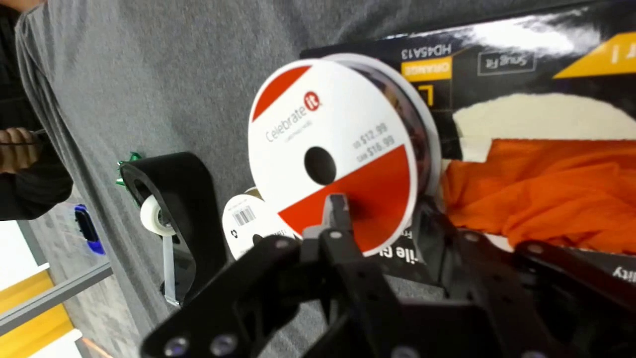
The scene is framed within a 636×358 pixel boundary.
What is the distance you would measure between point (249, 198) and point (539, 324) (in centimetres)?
27.8

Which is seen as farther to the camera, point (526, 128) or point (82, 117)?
point (82, 117)

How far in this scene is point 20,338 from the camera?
14.700ft

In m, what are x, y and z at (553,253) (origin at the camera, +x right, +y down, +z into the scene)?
(0.075, 0.023, 0.116)

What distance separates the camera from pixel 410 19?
215 mm

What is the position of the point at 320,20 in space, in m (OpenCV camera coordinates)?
(0.002, -0.110, 0.251)

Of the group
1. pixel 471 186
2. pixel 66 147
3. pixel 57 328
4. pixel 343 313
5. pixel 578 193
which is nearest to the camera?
pixel 343 313

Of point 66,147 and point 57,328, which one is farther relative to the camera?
point 57,328

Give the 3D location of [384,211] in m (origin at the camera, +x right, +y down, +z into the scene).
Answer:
(0.030, 0.014, 0.163)

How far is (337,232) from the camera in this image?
0.127 meters

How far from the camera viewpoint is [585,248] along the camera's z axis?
0.483ft

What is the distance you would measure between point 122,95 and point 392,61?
385 mm

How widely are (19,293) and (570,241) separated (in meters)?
5.590

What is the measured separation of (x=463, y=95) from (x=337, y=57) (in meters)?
0.066

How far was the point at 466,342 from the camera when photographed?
0.083 metres

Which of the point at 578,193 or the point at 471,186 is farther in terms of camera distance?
the point at 471,186

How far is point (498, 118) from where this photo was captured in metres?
0.151

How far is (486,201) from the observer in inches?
6.44

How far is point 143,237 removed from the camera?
1.807ft

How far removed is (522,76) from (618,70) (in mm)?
29

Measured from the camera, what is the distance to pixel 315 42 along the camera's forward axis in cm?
25.9

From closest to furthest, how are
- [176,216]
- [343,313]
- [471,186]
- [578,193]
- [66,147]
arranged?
[343,313], [578,193], [471,186], [176,216], [66,147]

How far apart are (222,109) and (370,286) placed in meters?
0.287
